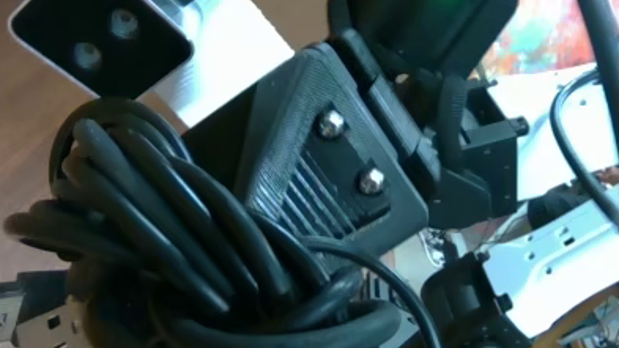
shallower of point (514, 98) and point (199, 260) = point (199, 260)
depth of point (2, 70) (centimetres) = 51.8
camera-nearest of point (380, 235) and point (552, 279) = point (380, 235)
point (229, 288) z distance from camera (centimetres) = 7.8
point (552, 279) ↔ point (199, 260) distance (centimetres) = 32.9
